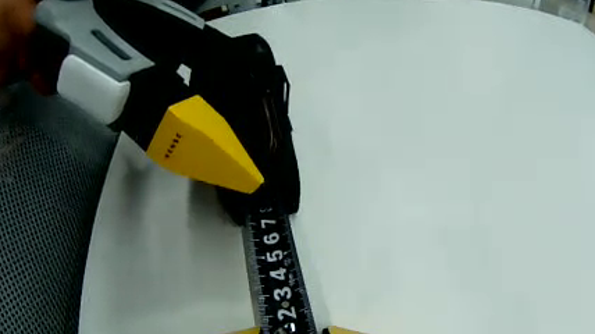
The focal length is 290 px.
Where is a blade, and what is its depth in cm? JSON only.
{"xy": [275, 272], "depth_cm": 13.1}
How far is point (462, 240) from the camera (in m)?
0.145
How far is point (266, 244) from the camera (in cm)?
14.5
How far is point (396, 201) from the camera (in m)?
0.167
